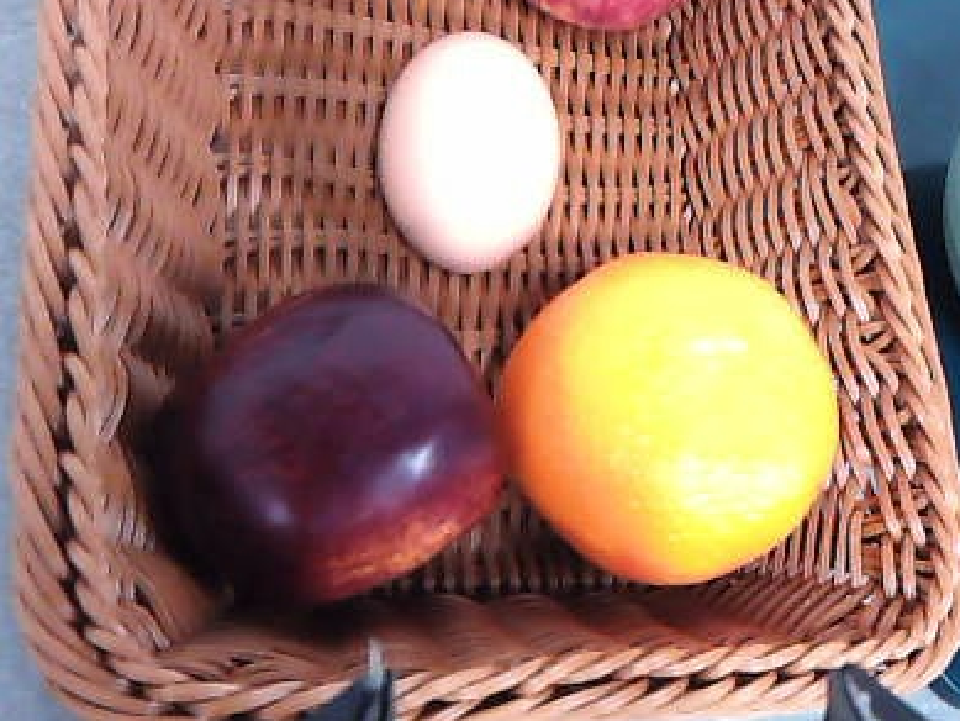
**To retreat from the orange at <670, 418>, should a gripper at the image's centre head left or right in the picture?**
left

**If you cut the photo vertically between the orange at <670, 418> and the egg at <470, 151>, would the egg at <470, 151> be on the left-hand piece?**
yes

**To get the basket at <95, 312> out of the picture by the longest sideways route, do I slide it right or left?**
right

